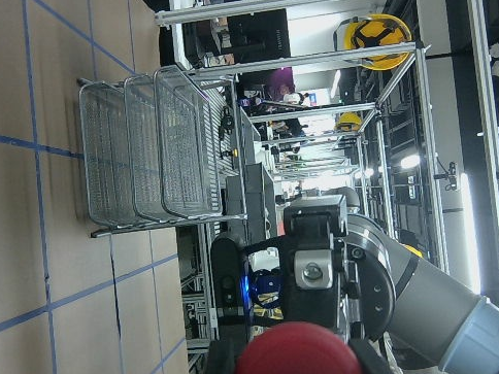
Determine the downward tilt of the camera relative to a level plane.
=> ~6 degrees
